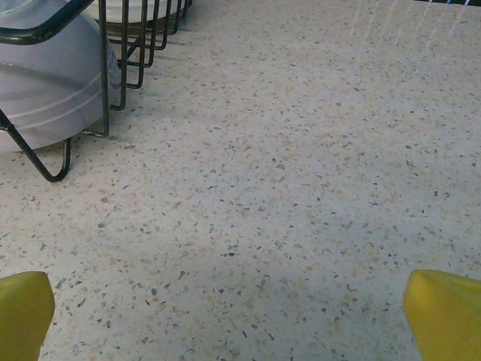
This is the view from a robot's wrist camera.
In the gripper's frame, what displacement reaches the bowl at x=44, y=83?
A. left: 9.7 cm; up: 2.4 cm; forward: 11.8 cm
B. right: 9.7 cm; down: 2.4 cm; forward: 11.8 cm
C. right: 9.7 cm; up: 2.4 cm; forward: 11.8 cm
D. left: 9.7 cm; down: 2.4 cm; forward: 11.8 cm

A

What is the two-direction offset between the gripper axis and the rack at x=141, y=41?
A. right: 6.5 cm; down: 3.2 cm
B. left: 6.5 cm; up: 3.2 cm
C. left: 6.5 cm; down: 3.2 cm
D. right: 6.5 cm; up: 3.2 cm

B

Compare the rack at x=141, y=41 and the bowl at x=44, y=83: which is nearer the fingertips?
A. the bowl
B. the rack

A

